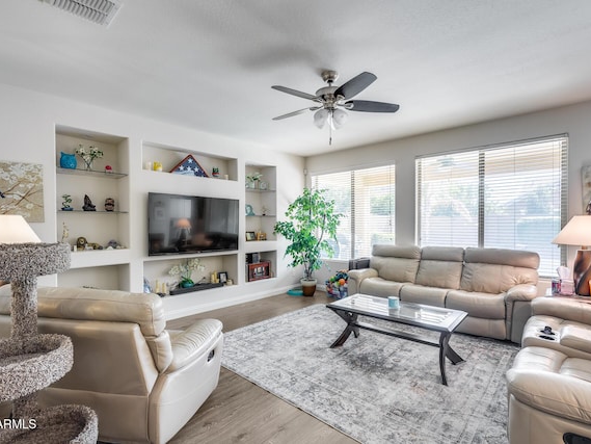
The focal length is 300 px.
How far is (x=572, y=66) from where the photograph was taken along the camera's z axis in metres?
2.67

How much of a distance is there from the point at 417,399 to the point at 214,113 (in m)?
3.67

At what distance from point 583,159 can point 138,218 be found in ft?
18.0

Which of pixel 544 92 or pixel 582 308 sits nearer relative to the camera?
pixel 582 308

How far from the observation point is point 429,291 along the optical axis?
12.4 ft

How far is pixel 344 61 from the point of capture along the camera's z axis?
2.58 m

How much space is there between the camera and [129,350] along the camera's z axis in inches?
61.5

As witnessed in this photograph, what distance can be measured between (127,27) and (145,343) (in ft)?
6.94

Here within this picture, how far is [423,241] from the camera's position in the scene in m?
4.82

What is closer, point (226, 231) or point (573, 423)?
point (573, 423)

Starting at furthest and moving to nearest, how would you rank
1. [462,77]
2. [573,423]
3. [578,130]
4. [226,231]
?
1. [226,231]
2. [578,130]
3. [462,77]
4. [573,423]

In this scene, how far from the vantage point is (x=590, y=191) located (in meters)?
3.44

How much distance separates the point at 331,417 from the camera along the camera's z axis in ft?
6.88

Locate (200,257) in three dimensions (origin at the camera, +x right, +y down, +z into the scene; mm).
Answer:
(-1545, 577, 4911)

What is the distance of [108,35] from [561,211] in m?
4.98

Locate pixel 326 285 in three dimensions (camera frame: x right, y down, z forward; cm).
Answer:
(59, 120, 567)

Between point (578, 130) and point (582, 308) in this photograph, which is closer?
point (582, 308)

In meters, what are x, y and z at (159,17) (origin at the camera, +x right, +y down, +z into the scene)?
(-0.91, -1.37, 2.01)

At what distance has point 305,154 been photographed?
20.2ft

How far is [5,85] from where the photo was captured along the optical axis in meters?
3.00

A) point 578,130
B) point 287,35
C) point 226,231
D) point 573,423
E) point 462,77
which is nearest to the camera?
point 573,423

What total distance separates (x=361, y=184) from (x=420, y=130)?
1.41 m

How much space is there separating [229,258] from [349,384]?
10.6 ft
